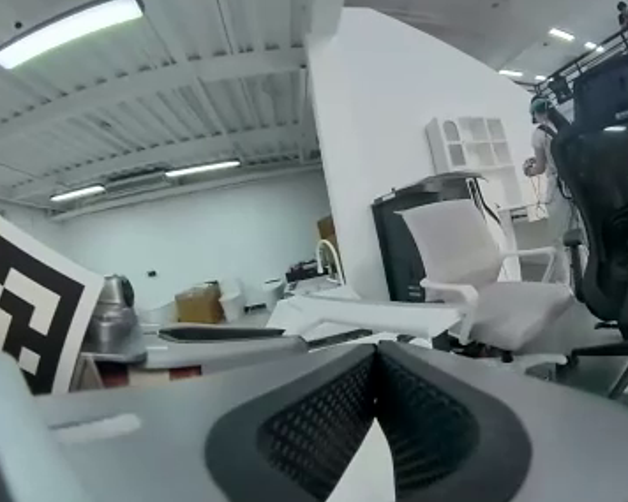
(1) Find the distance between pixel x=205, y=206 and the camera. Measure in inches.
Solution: Maybe 189 in.
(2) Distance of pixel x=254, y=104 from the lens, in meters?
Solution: 3.04 m.
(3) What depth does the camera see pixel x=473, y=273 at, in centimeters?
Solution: Looks like 107 cm.
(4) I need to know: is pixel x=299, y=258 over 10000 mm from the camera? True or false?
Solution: False.
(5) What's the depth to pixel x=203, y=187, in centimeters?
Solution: Maybe 464 cm.
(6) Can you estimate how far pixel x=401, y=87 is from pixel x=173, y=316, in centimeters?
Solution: 510 cm
